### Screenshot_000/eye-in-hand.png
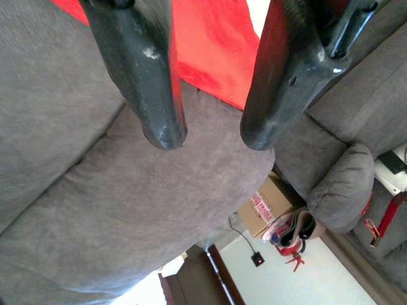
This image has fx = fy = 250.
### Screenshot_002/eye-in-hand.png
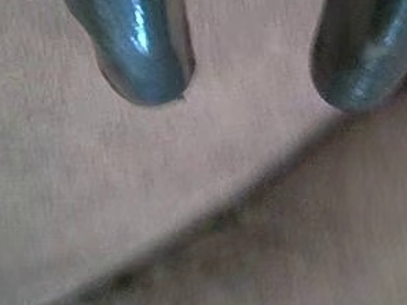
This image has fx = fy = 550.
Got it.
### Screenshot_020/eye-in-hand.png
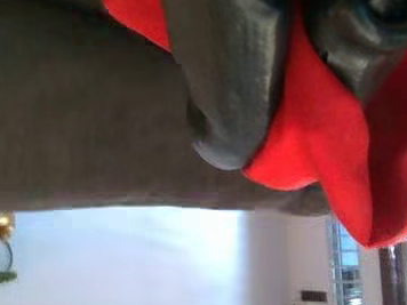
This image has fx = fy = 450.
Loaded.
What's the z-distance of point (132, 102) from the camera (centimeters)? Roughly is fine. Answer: Approximately 52 cm
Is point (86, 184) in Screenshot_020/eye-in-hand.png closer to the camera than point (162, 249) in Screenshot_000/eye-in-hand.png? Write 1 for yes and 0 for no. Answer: 0
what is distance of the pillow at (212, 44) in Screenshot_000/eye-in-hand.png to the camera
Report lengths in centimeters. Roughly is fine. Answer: Approximately 28 cm
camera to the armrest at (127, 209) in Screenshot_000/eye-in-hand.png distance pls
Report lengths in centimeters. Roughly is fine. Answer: Approximately 37 cm
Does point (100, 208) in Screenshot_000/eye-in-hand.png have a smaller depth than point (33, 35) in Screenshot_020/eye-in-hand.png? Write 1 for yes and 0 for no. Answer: 1
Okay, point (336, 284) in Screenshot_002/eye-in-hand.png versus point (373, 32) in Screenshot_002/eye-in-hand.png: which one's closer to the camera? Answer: Point (373, 32) in Screenshot_002/eye-in-hand.png
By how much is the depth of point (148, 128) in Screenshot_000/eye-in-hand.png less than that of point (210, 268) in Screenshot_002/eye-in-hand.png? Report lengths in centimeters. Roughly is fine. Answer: 18 cm
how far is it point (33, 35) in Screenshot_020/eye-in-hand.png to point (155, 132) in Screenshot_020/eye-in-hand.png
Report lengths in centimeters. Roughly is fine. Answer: Approximately 16 cm
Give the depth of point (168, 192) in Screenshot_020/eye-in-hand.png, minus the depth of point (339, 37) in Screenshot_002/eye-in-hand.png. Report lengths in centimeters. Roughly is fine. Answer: 51 cm
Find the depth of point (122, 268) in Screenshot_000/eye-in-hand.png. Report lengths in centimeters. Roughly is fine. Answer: Approximately 44 cm
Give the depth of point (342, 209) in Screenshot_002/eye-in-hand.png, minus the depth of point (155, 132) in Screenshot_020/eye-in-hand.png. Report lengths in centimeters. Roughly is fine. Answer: -30 cm
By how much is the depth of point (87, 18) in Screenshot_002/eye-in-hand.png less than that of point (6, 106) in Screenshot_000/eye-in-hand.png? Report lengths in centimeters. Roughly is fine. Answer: 22 cm
